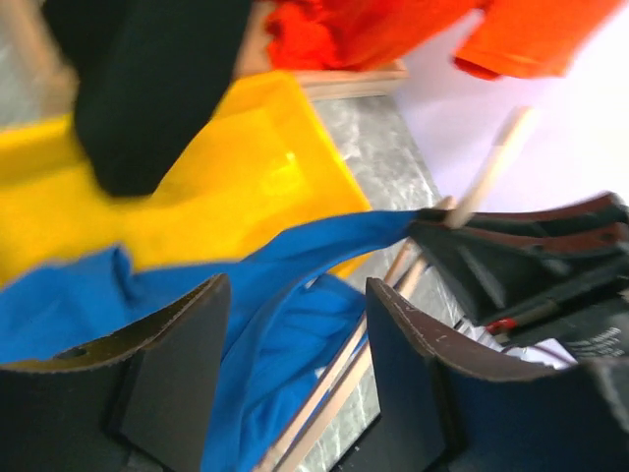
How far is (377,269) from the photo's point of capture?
1.825 ft

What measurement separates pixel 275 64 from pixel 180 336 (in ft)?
1.72

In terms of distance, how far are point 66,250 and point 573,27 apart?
0.51 meters

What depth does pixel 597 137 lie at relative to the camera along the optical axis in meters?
0.56

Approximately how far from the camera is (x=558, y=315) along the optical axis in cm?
22.2

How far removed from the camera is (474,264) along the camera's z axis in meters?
0.25

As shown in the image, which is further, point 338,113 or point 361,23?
point 338,113

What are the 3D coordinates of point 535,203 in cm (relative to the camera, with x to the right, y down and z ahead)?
(37.8, -6.0, 64.9)

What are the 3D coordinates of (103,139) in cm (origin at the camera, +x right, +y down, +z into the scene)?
(-14.4, -6.8, 26.3)

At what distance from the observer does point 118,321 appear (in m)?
0.26

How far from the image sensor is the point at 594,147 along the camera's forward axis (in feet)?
1.87

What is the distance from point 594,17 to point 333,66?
1.064 ft

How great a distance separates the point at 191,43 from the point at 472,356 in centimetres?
21.3

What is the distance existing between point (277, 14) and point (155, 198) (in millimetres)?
354

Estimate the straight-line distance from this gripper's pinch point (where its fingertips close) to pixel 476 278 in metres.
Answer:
0.15

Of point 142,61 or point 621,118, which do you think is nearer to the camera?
point 142,61

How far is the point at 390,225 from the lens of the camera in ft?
0.94

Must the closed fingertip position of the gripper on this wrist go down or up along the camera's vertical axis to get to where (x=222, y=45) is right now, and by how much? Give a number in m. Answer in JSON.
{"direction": "up", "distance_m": 0.126}

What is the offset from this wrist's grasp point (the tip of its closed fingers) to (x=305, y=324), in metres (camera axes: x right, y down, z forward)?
(-0.002, 0.064, 0.218)

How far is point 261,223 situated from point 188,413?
35.9 cm

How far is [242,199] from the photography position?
44.3 centimetres

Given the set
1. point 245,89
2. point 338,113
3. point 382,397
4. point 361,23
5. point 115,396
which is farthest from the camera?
point 338,113

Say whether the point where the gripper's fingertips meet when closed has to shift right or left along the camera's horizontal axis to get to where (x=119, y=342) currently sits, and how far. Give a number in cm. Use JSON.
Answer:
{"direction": "left", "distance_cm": 3.6}

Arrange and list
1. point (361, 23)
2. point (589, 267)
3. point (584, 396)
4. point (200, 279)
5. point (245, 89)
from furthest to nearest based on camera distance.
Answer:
1. point (361, 23)
2. point (245, 89)
3. point (200, 279)
4. point (589, 267)
5. point (584, 396)

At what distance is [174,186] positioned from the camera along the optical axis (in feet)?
1.30

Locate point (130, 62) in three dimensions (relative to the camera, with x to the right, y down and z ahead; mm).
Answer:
(-104, -100, 216)

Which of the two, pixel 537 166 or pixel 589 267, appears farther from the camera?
pixel 537 166
